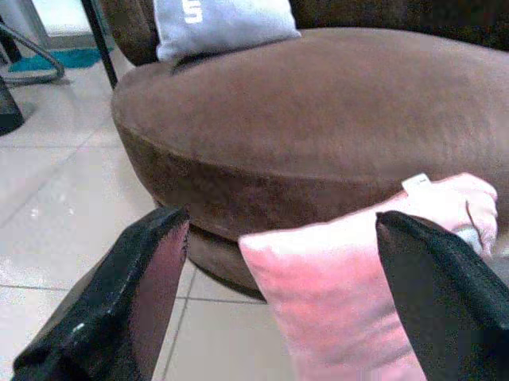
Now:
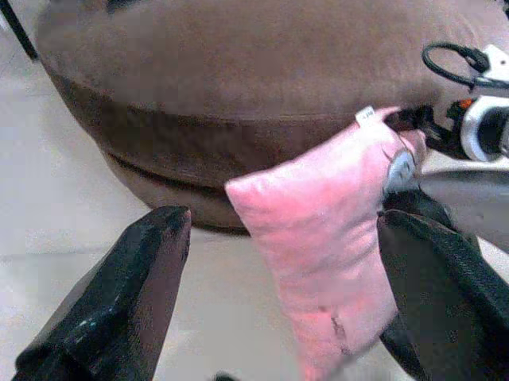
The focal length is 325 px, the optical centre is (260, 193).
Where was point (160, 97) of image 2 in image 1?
[196, 147]
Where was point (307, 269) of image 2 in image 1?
[328, 356]
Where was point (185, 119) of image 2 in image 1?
[218, 171]
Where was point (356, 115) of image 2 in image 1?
[403, 182]
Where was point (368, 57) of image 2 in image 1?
[418, 119]
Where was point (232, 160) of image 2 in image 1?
[264, 218]
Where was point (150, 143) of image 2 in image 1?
[186, 193]
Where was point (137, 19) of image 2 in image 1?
[192, 79]
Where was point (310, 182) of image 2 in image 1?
[334, 249]
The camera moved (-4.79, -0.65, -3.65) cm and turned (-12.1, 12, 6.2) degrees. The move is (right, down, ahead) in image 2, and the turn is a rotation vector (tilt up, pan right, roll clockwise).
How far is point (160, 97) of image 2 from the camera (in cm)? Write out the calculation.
In image 1: (196, 147)
Lens distortion: small
Corrected for the turn = (196, 147) rotated by (12.1, -12, -6.2) degrees = (106, 80)
Parallax in x = 106 − 160 = -54 px
Pixels from centre = 106 − 260 = -154 px
Depth = (focal length × move right − pixels from centre × move ahead) ÷ parallax = (325 × (-4.79) − (-154) × (-3.65)) ÷ (-54) = (-1556.75 − 562.1) ÷ (-54) = -2118.85 ÷ (-54) = 39.2 cm
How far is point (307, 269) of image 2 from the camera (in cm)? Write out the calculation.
In image 1: (328, 356)
Lens distortion: small
Corrected for the turn = (328, 356) rotated by (12.1, -12, -6.2) degrees = (268, 271)
Parallax in x = 268 − 307 = -39 px
Pixels from centre = 268 − 260 = 8 px
Depth = (focal length × move right − pixels from centre × move ahead) ÷ parallax = (325 × (-4.79) − 8 × (-3.65)) ÷ (-39) = (-1556.75 − (-29.2)) ÷ (-39) = -1527.55 ÷ (-39) = 39.2 cm
